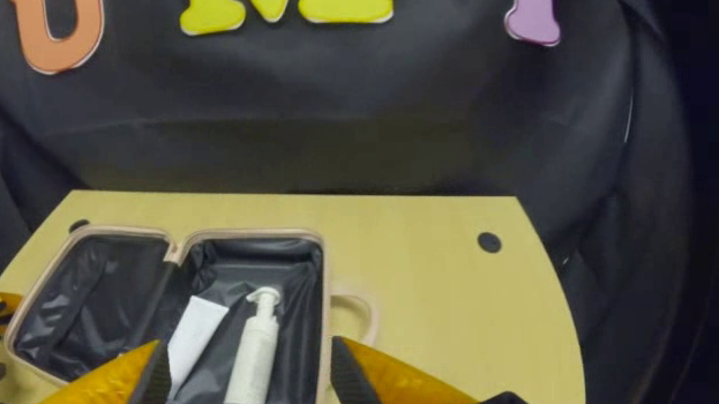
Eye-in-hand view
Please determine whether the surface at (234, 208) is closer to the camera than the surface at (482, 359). nope
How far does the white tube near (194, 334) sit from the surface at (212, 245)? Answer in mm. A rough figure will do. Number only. 179
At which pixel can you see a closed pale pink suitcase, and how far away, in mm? not visible
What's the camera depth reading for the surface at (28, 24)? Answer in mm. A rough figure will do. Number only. 462
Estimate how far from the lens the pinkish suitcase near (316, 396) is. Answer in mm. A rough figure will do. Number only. 363
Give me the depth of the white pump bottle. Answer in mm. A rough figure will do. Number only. 393
